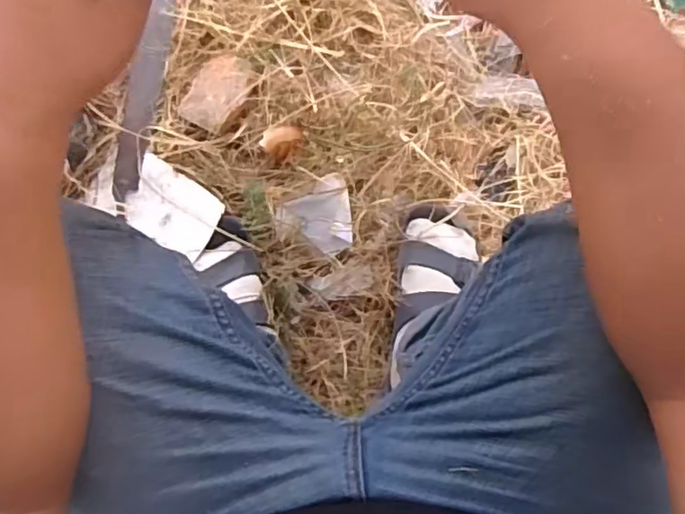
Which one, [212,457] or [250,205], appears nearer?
[212,457]

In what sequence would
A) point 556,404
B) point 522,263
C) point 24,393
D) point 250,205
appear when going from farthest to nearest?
point 250,205 → point 522,263 → point 556,404 → point 24,393

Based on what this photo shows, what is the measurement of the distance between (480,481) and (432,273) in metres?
0.342

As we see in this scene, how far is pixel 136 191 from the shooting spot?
2.444ft

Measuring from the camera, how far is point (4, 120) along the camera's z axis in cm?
28.0

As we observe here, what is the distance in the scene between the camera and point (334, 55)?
2.446 feet

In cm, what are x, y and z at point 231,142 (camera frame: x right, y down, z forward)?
(-14.0, -14.4, 73.4)

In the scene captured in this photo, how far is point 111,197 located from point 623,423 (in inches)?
25.03

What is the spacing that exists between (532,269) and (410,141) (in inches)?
14.06

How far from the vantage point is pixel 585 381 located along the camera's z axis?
0.346m

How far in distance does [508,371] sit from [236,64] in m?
0.505

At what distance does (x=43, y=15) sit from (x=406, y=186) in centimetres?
50.1

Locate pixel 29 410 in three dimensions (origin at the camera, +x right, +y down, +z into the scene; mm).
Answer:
(-150, 73, 278)

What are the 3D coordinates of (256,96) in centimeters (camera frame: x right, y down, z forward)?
(-10.8, -20.2, 73.4)

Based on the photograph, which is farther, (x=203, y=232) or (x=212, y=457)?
(x=203, y=232)

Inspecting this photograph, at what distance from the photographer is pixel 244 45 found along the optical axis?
72.5 centimetres

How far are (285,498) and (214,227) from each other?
40.4 centimetres

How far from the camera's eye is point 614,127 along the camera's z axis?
0.923 ft

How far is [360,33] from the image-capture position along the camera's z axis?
0.746 meters

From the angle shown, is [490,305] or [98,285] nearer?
[98,285]

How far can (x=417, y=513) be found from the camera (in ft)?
1.320

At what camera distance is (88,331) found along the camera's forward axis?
0.353m

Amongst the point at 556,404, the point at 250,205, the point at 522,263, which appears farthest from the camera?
the point at 250,205
